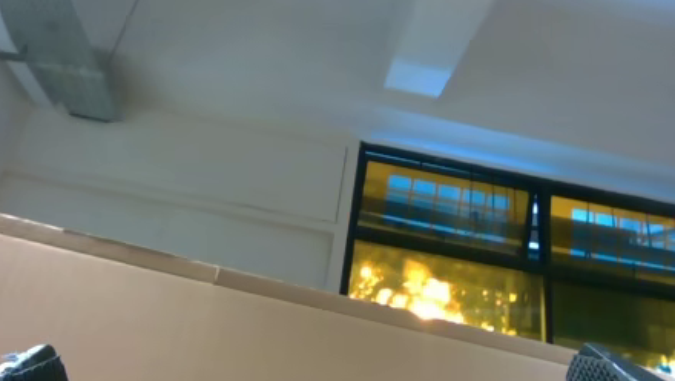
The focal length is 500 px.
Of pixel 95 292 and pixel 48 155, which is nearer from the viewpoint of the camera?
pixel 95 292

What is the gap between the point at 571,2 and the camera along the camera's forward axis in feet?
7.29

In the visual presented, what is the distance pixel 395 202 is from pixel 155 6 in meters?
1.61

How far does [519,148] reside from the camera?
2.68m

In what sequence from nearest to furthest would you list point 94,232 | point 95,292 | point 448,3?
point 95,292
point 448,3
point 94,232

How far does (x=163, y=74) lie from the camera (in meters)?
2.61

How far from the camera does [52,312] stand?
794 millimetres

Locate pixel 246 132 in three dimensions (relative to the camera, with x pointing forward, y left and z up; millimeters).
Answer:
(2781, 513, 321)

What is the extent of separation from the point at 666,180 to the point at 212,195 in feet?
7.92

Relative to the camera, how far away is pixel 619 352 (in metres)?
2.54

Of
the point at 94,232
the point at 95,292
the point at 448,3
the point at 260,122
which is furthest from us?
the point at 260,122

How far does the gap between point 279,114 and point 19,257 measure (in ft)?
6.58

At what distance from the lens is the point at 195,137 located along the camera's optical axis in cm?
273.8

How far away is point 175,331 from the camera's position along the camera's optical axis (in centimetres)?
82.3

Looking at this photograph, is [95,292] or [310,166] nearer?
[95,292]

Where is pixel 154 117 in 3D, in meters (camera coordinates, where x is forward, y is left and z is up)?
(2.756, 1.028, 0.407)

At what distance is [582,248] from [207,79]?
2.21 metres

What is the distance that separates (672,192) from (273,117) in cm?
222.4

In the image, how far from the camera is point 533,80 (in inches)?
98.67

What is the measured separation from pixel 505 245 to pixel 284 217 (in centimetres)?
121.3

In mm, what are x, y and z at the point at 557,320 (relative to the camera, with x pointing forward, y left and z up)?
(2571, -1128, -667)

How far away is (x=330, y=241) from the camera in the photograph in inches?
102.32

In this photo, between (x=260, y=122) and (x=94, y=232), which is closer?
(x=94, y=232)
